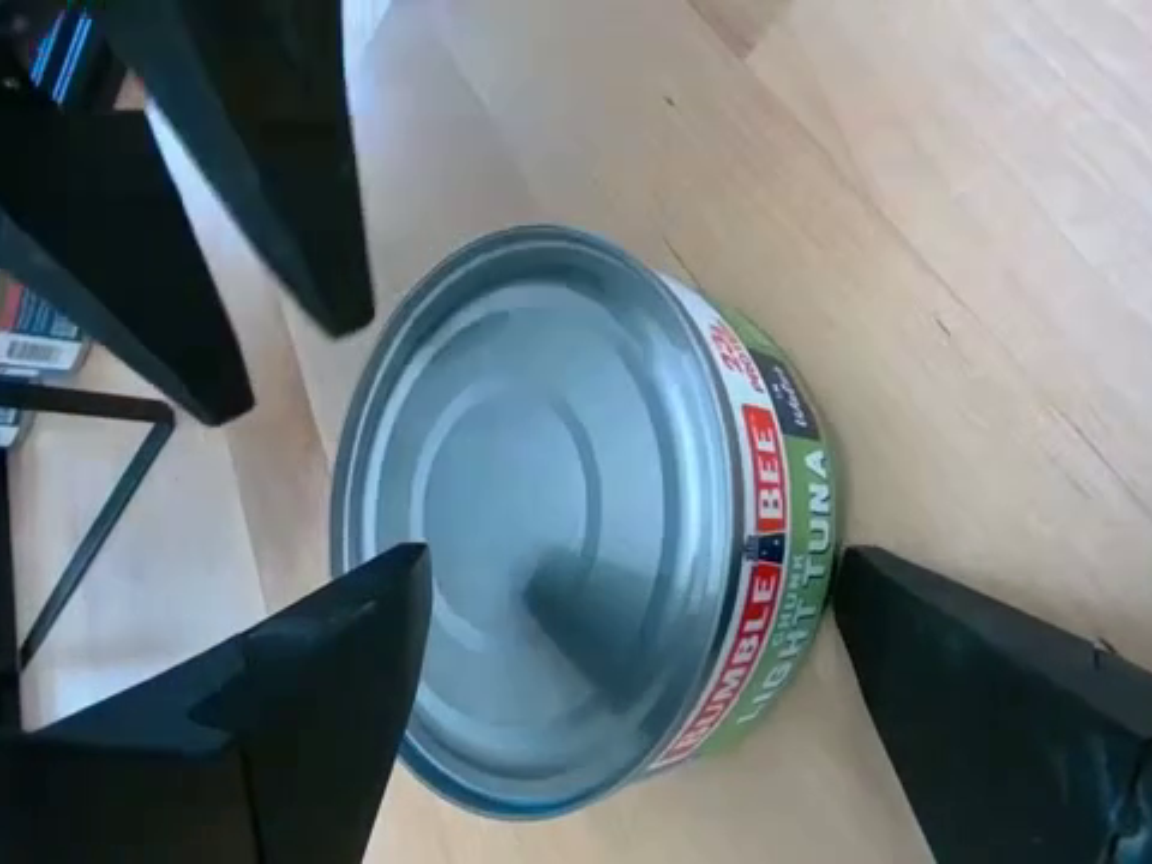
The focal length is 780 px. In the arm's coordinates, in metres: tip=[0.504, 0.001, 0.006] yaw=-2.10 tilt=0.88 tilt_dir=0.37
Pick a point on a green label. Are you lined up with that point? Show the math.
Green label: at (802, 541)
Going straight down, the gripper lands at: (645, 575)
Error right in the picture ≈ 0.023 m
Error up in the picture ≈ 0.004 m
Picture right, in the arm's axes = (cos(yaw), sin(yaw)) = (cos(-2.10), sin(-2.10)) = (-0.505, -0.863)
Picture up, in the arm's axes = (-sin(yaw), cos(yaw)) = (0.863, -0.505)
Move = error right * picture right + error up * picture up = 0.023 * (-0.505, -0.863) + 0.004 * (0.863, -0.505) = (-0.008, -0.022) m
Target = tip + move = (0.504, 0.001) + (-0.008, -0.022) = (0.496, -0.021) m
Length of the move = sqrt((-0.008)^2 + (-0.022)^2) = 0.023 m
Lined up (within 0.02 m)? 0.023 >= 0.02, so no
